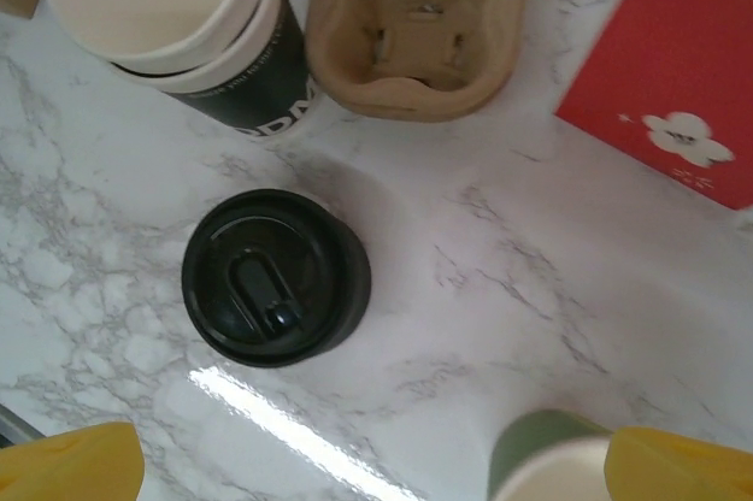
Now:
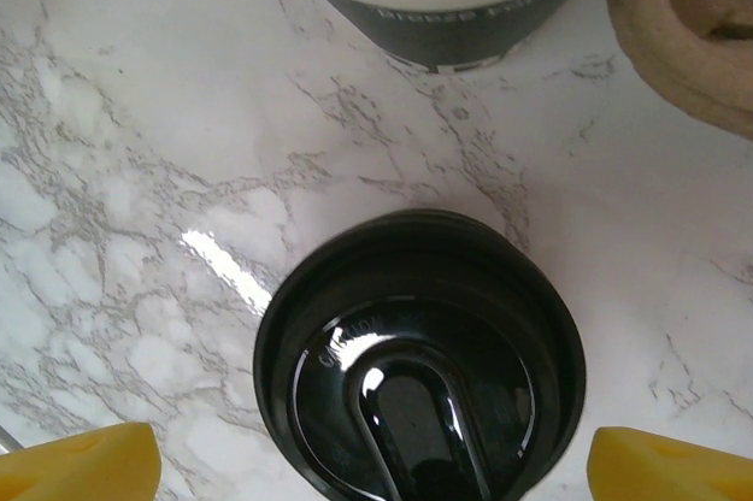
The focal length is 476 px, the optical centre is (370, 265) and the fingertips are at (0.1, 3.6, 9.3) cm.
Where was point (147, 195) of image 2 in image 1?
[126, 246]
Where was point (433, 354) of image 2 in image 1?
[259, 244]
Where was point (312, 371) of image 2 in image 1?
[205, 271]
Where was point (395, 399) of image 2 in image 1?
[247, 273]
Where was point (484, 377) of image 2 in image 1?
[287, 250]
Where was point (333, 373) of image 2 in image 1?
[215, 270]
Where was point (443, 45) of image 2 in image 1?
[247, 104]
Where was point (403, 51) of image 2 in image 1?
[237, 121]
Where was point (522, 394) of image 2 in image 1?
[309, 256]
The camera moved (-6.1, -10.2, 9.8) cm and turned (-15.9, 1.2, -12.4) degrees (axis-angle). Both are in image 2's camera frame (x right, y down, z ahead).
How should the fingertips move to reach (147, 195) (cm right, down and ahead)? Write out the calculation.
In image 1: (126, 246)
Lens distortion: small
Without the rotation = (126, 246) rotated by (15.9, -1.2, 12.4) degrees = (122, 50)
Parallax in y = 50 − 195 = -145 px
Pixels from centre = 50 − 265 = -215 px
Depth = (focal length × move down − pixels from centre × move ahead) / parallax = (476 × (-10.2) − (-215) × 9.8) / (-145) = (-4855.2 − (-2107)) / (-145) = -2748.2 / (-145) = 19.0 cm
Right of the camera = (x − centre x) × depth / focal length = (147 − 370) × 19.0 / 476 = -8.9 cm
Down from the camera = (y − centre y) × depth / focal length = (195 − 265) × 19.0 / 476 = -2.8 cm
Offset = (right, down, depth) − fingertips = (-8.9, -2.8, 19.0) − (0.1, 3.6, 9.3) = (-9.0, -6.4, 9.7) cm
Between the fingers? no
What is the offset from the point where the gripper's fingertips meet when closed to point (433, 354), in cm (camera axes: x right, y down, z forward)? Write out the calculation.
In image 1: (259, 244)
Lens distortion: small
Without the rotation = (259, 244) rotated by (15.9, -1.2, 12.4) degrees = (264, 80)
Parallax in y = 80 − 354 = -274 px
Pixels from centre = 80 − 265 = -185 px
Depth = (focal length × move down − pixels from centre × move ahead) / parallax = (476 × (-10.2) − (-185) × 9.8) / (-274) = (-4855.2 − (-1813)) / (-274) = -3042.2 / (-274) = 11.1 cm
Right of the camera = (x − centre x) × depth / focal length = (433 − 370) × 11.1 / 476 = 1.5 cm
Down from the camera = (y − centre y) × depth / focal length = (354 − 265) × 11.1 / 476 = 2.1 cm
Offset = (right, down, depth) − fingertips = (1.5, 2.1, 11.1) − (0.1, 3.6, 9.3) = (1.4, -1.5, 1.8) cm
Between the fingers? no
